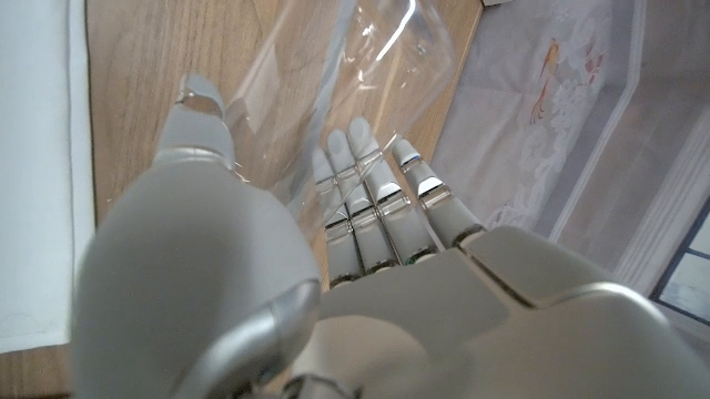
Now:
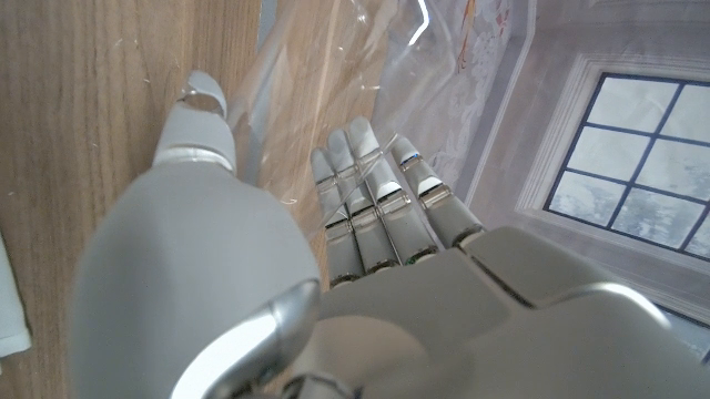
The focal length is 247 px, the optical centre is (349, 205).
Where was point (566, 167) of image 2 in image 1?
[688, 249]
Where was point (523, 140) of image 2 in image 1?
[618, 205]
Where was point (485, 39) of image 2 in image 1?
[569, 87]
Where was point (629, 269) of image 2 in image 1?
out of view
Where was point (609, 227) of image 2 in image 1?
out of view
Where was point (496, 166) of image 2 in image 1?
[579, 232]
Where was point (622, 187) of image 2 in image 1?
out of view
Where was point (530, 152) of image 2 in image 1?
[630, 221]
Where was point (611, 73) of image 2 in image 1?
out of view
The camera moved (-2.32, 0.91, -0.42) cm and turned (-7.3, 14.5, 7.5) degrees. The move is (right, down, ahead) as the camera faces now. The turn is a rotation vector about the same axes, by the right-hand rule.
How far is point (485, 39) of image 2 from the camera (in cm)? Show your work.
In image 1: (569, 87)
Lens distortion: small, but non-square pixels can throw off triangulation
Estimated depth ≈ 37.8 cm
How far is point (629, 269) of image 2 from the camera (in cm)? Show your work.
In image 1: out of view, so can't triangulate
Estimated depth ≈ 31.2 cm
